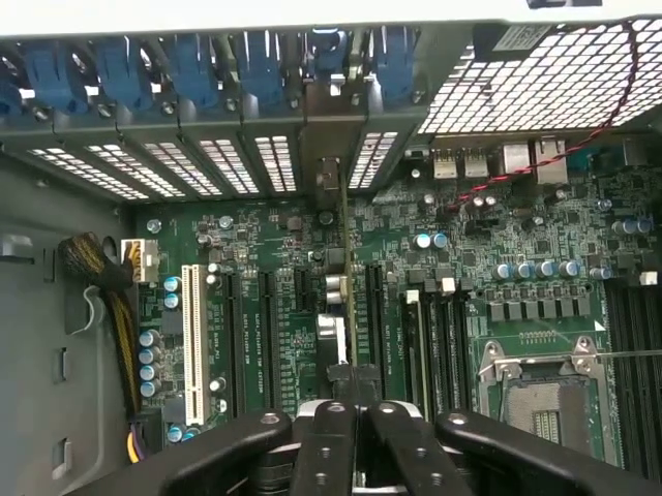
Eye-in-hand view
The surface at column 125, row 218 — depth?
approximately 233 millimeters

The surface at column 544, row 281 — depth?
approximately 241 millimeters

The surface at column 435, row 115 — depth?
approximately 184 millimeters

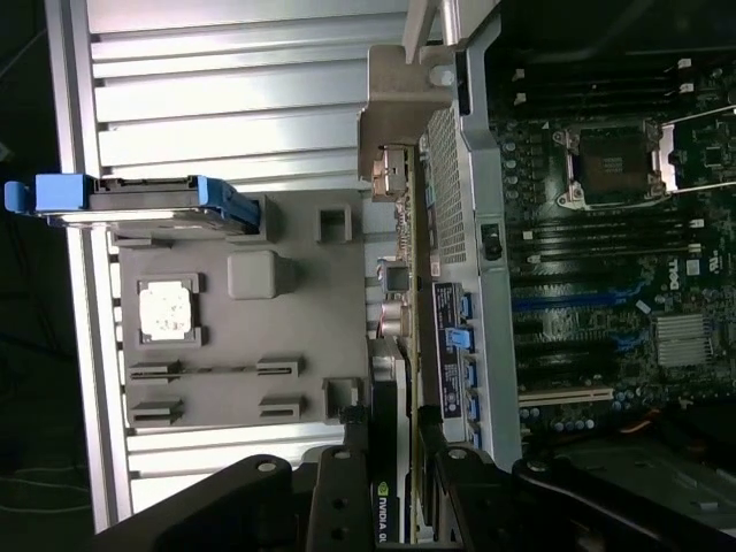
The surface at column 621, row 369 — depth?
approximately 398 millimeters

The surface at column 62, row 283 — depth?
approximately 1223 millimeters

The surface at column 603, row 25 — depth?
approximately 340 millimeters

